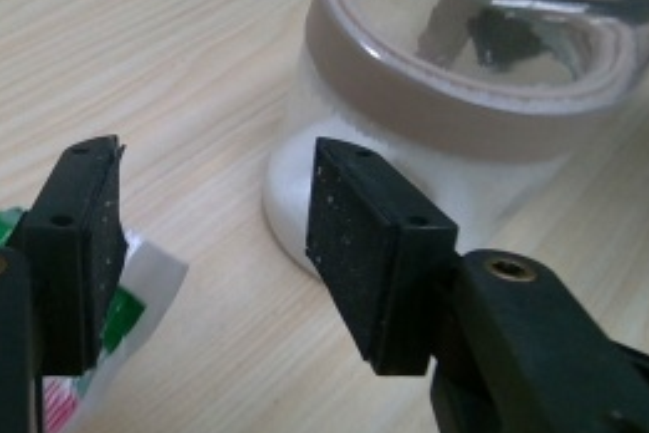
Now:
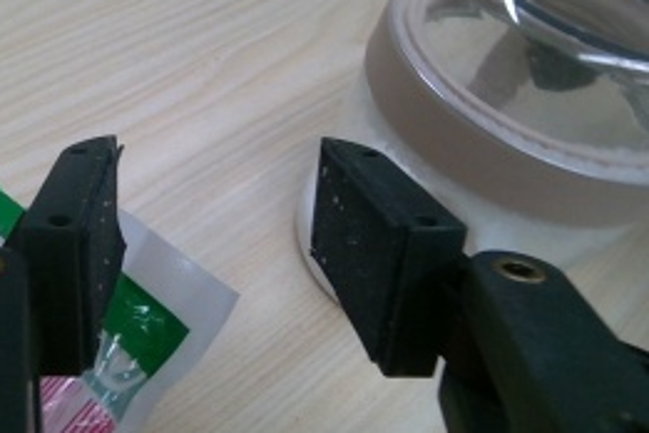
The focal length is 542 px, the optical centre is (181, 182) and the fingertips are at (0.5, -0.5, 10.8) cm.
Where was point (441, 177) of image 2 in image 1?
[383, 132]
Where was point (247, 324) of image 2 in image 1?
[224, 312]
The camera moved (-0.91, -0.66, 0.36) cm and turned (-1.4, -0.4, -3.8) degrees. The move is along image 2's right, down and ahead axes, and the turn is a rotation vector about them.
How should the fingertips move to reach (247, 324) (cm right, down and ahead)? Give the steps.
Match in image 1: (224, 312)
Lens distortion: small
Corrected for the turn = (224, 312) rotated by (1.4, 0.4, 3.8) degrees = (219, 301)
Shift in x = 219 − 247 = -28 px
Pixels from centre = 219 − 181 = 38 px
Depth = (focal length × move right − pixels from centre × move ahead) ÷ shift = (542 × (-0.91) − 38 × 0.36) ÷ (-28) = (-493.22 − 13.68) ÷ (-28) = -506.9 ÷ (-28) = 18.1 cm
Right of the camera = (x − centre x) × depth ÷ focal length = (247 − 181) × 18.1 ÷ 542 = 2.2 cm
Down from the camera = (y − centre y) × depth ÷ focal length = (324 − 182) × 18.1 ÷ 542 = 4.7 cm
From the fingertips = (right, down, depth) − fingertips = (2.2, 4.7, 18.1) − (0.5, -0.5, 10.8) = (1.7, 5.2, 7.3) cm
Between the fingers? no
